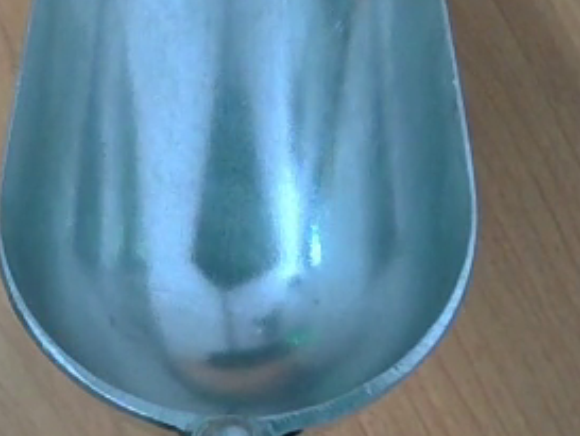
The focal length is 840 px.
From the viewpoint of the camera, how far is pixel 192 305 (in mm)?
104

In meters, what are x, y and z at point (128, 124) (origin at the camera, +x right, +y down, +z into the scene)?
(-0.022, -0.013, 0.111)

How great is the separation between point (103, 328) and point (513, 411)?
0.644 ft

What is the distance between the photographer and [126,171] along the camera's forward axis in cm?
10.8

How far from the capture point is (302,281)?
0.351ft

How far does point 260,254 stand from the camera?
4.23 inches

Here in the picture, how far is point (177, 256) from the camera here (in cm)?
10.6

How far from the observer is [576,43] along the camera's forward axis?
0.245 metres

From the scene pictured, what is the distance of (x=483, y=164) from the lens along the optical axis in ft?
0.809

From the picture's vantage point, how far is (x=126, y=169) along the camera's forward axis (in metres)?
0.108

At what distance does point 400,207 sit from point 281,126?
1.9 centimetres

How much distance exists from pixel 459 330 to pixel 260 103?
160mm

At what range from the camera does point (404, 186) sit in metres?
0.109

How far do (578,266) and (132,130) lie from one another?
0.611 feet

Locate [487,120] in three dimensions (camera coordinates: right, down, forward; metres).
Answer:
(0.056, -0.028, 0.244)

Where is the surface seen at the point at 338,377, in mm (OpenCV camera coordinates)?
(5, 18, 96)

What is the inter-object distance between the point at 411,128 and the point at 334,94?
0.012 metres

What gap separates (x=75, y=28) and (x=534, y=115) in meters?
0.167
